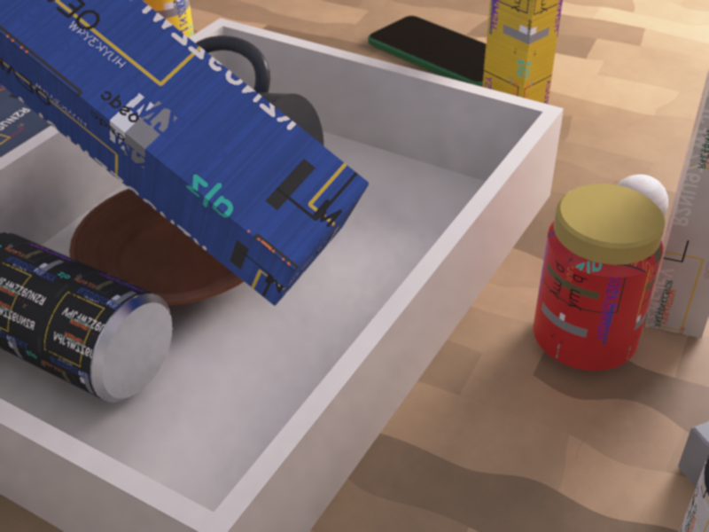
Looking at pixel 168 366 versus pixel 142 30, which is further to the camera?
pixel 168 366

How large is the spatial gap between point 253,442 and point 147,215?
21.9 cm

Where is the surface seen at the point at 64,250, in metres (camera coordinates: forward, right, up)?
(0.637, -0.204, 0.011)

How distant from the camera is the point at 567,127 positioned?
2.488 feet

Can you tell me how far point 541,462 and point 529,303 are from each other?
12.8 centimetres

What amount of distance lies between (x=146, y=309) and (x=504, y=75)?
378mm

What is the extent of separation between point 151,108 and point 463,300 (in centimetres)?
22.6

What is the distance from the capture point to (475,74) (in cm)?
81.3

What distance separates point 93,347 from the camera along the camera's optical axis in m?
0.487

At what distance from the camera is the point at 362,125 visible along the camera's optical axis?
0.727 m

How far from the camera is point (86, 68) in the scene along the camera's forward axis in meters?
0.473

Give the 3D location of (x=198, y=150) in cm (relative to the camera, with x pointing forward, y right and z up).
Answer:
(47.3, -8.1, 6.0)

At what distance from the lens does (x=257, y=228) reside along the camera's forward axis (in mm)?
467

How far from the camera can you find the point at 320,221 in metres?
0.477

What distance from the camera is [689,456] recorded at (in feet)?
1.570

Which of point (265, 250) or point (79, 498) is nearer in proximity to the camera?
point (79, 498)

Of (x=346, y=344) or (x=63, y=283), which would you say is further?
(x=346, y=344)
